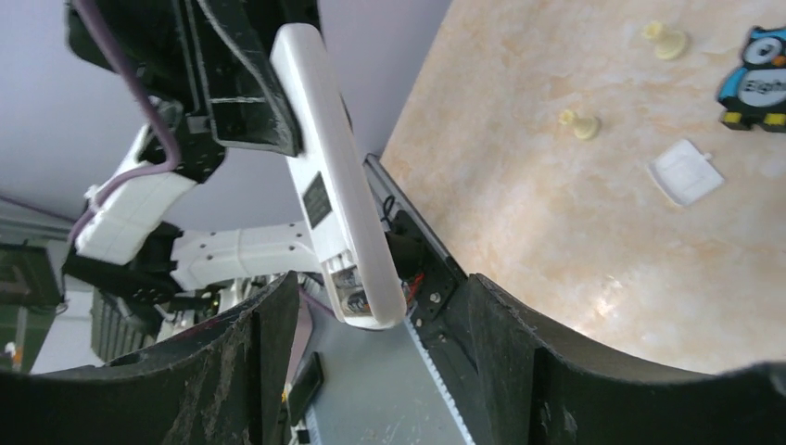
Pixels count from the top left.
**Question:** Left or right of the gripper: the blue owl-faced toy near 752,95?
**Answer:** Relative to the end effector, the blue owl-faced toy near 752,95 falls on the right.

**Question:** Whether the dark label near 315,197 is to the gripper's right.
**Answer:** no

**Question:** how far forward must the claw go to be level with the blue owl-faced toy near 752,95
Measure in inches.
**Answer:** Depth-wise, along the approach, the blue owl-faced toy near 752,95 lies in front of the fingers by 6 inches.

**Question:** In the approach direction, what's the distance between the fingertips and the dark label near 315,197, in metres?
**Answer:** The approach depth from the fingertips to the dark label near 315,197 is about 0.04 metres.

